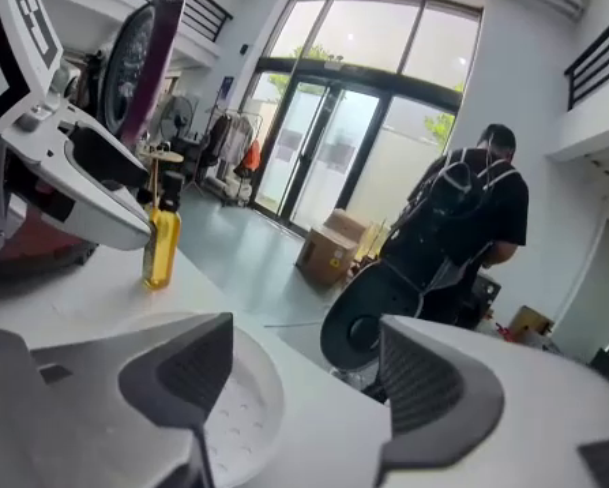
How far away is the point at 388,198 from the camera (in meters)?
2.533

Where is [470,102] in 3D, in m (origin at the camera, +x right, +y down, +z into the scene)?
(1.955, -1.576, 1.655)

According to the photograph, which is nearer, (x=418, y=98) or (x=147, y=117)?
(x=147, y=117)

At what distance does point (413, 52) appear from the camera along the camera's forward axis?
1.940 meters

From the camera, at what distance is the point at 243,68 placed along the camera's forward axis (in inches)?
109.94

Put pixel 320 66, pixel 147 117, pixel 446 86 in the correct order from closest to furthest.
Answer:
pixel 147 117 → pixel 446 86 → pixel 320 66

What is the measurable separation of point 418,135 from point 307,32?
8.932 feet

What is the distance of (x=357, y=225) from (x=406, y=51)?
102.82 inches

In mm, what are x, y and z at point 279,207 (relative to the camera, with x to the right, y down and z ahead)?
(-398, -580, 3266)

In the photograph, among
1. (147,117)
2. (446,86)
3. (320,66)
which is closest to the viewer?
(147,117)

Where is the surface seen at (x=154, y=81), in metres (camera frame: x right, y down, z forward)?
(-0.211, -0.219, 0.194)

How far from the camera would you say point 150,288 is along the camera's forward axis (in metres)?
0.317

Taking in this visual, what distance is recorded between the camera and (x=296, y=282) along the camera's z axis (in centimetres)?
200.5

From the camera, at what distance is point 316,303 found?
5.986 feet

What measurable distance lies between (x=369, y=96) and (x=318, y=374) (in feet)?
10.541

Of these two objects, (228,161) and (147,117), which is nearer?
(147,117)

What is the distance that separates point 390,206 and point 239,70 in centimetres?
351.5

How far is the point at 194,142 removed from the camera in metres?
3.154

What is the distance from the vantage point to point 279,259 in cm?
230.6

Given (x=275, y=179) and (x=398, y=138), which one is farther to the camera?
(x=275, y=179)

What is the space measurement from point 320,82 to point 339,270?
110.27 inches

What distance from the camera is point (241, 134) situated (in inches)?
115.03

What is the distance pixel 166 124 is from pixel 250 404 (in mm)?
4801
